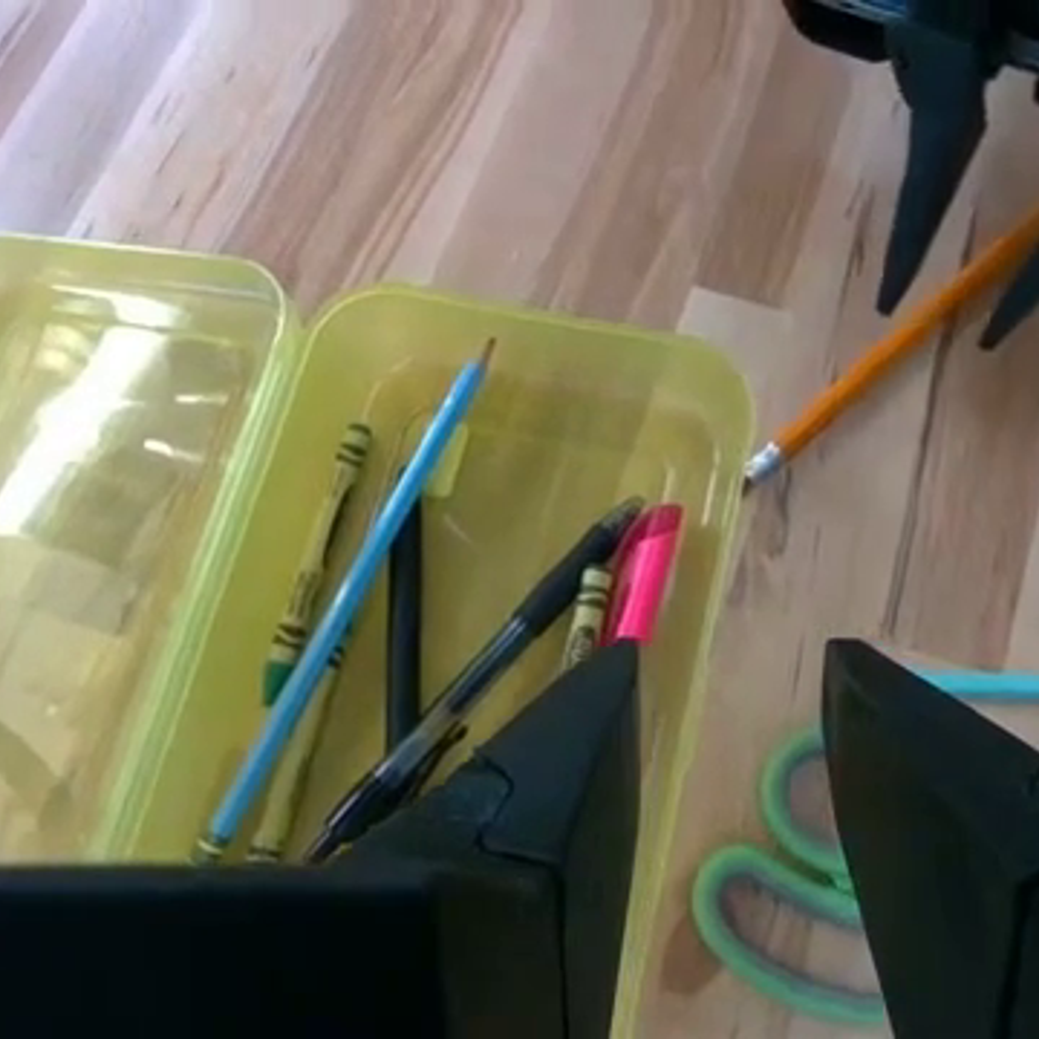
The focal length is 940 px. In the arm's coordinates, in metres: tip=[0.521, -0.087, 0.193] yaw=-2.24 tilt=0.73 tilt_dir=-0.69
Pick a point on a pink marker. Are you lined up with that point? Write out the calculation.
Pink marker: pixel (639, 572)
Spot straight below the gripper: (684, 821)
Gap right in the image ≈ -0.014 m
Gap up in the image ≈ 0.071 m
Image right, in the arm's axes = (cos(yaw), sin(yaw)) = (cos(-2.24), sin(-2.24)) = (-0.620, -0.784)
Image up, in the arm's axes = (-sin(yaw), cos(yaw)) = (0.784, -0.620)
Move = gap right × image right + gap up × image up = -0.014 × (-0.620, -0.784) + 0.071 × (0.784, -0.620) = (0.064, -0.033) m
Goal = tip + move = (0.521, -0.087) + (0.064, -0.033) = (0.585, -0.120) m
Distance to move = √(0.064² + (-0.033)²) = 0.072 m
Lined up (within 0.02 m)? 0.072 ≥ 0.02, so no
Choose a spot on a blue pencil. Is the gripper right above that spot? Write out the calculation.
Blue pencil: pixel (353, 601)
Spot straight below the gripper: (684, 821)
Gap right in the image ≈ -0.099 m
Gap up in the image ≈ 0.063 m
Image right, in the arm's axes = (cos(yaw), sin(yaw)) = (cos(-2.24), sin(-2.24)) = (-0.620, -0.784)
Image up, in the arm's axes = (-sin(yaw), cos(yaw)) = (0.784, -0.620)
Move = gap right × image right + gap up × image up = -0.099 × (-0.620, -0.784) + 0.063 × (0.784, -0.620) = (0.111, 0.039) m
Goal = tip + move = (0.521, -0.087) + (0.111, 0.039) = (0.632, -0.048) m
Distance to move = √(0.111² + 0.039²) = 0.118 m
Lined up (within 0.02 m)? 0.118 ≥ 0.02, so no
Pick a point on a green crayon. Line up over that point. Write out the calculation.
Green crayon: pixel (318, 549)
Spot straight below the gripper: (684, 821)
Gap right in the image ≈ -0.114 m
Gap up in the image ≈ 0.082 m
Image right, in the arm's axes = (cos(yaw), sin(yaw)) = (cos(-2.24), sin(-2.24)) = (-0.620, -0.784)
Image up, in the arm's axes = (-sin(yaw), cos(yaw)) = (0.784, -0.620)
Move = gap right × image right + gap up × image up = -0.114 × (-0.620, -0.784) + 0.082 × (0.784, -0.620) = (0.135, 0.039) m
Goal = tip + move = (0.521, -0.087) + (0.135, 0.039) = (0.656, -0.048) m
Distance to move = √(0.135² + 0.039²) = 0.141 m
Lined up before moving (within 0.02 m)? 0.141 ≥ 0.02, so no
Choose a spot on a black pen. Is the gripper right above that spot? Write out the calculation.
Black pen: pixel (486, 673)
Spot straight below the gripper: (684, 821)
Gap right in the image ≈ -0.059 m
Gap up in the image ≈ 0.040 m
Image right, in the arm's axes = (cos(yaw), sin(yaw)) = (cos(-2.24), sin(-2.24)) = (-0.620, -0.784)
Image up, in the arm's axes = (-sin(yaw), cos(yaw)) = (0.784, -0.620)
Move = gap right × image right + gap up × image up = -0.059 × (-0.620, -0.784) + 0.040 × (0.784, -0.620) = (0.068, 0.021) m
Goal = tip + move = (0.521, -0.087) + (0.068, 0.021) = (0.589, -0.066) m
Distance to move = √(0.068² + 0.021²) = 0.071 m
Lined up (within 0.02 m)? 0.071 ≥ 0.02, so no
